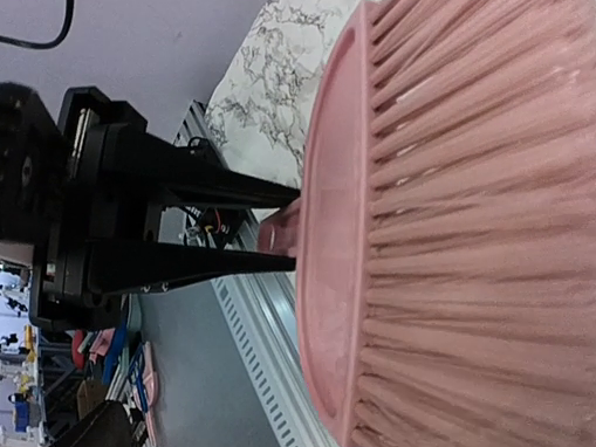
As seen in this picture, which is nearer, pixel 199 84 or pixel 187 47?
pixel 187 47

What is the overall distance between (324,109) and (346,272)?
55 mm

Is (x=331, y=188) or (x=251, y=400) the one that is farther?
(x=251, y=400)

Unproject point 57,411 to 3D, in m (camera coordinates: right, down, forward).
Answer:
(-1.980, 1.575, 2.699)

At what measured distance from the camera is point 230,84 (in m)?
0.602

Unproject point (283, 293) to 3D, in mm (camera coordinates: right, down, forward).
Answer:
(-15, 74, 425)

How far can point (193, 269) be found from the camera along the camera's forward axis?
14.5 cm

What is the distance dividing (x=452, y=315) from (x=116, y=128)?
0.436ft

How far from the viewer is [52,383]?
8.654 feet

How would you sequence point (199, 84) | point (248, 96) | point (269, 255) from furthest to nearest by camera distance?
point (199, 84) > point (248, 96) > point (269, 255)

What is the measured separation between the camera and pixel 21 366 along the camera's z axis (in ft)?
8.204

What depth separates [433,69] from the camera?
0.237 feet

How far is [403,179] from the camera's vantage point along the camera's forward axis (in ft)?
0.265

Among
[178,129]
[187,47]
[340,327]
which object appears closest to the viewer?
[340,327]

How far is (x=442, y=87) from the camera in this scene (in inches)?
2.71

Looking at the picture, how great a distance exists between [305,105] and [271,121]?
6.4 cm

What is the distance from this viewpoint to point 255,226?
48.1 cm

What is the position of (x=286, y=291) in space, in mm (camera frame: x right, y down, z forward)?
(-12, 72, 421)

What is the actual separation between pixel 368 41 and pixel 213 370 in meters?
0.497

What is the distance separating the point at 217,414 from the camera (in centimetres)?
48.8

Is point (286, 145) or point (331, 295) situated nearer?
point (331, 295)

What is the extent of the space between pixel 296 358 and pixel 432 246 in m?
0.347

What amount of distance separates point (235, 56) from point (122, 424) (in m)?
0.615
